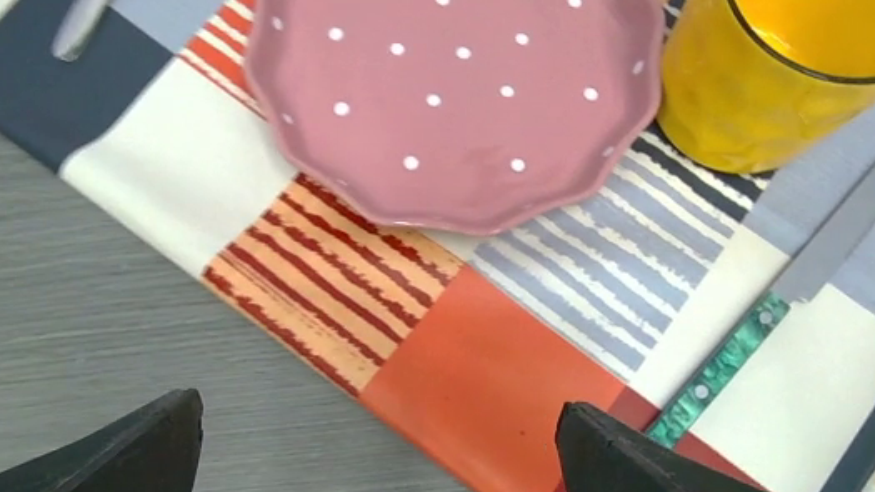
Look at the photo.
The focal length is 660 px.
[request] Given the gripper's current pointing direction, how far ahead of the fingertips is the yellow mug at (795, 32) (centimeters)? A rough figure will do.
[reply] ~22 cm
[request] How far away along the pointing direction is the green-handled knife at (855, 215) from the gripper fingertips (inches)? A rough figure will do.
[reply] ~6 in
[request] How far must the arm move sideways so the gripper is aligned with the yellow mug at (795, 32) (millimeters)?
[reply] right 194 mm
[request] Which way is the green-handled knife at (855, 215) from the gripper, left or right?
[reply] right
